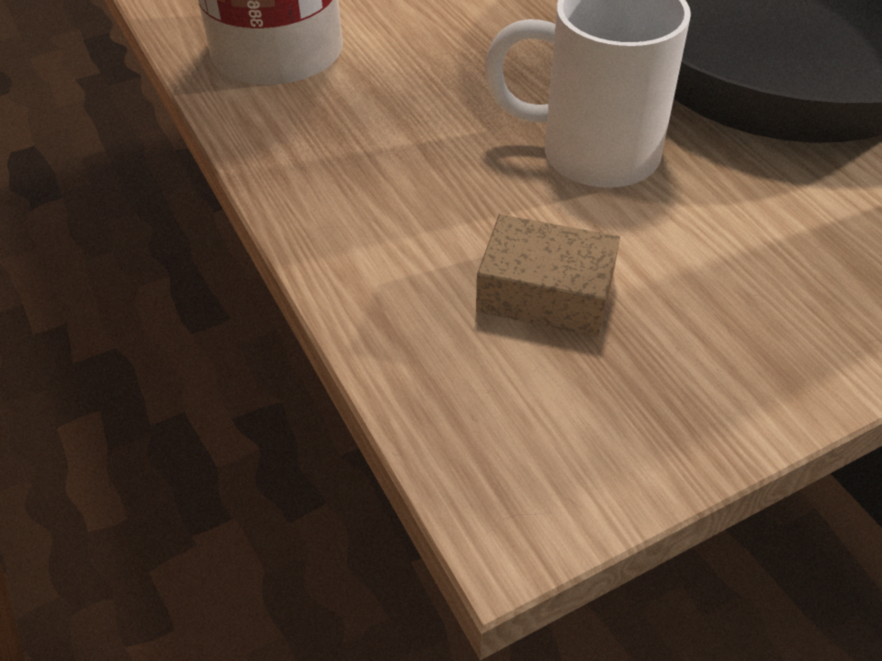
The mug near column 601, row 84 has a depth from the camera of 0.483 m.
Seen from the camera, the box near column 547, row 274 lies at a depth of 0.448 m.
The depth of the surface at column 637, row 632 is 1.135 m.
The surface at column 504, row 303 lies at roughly 0.459 m from the camera.
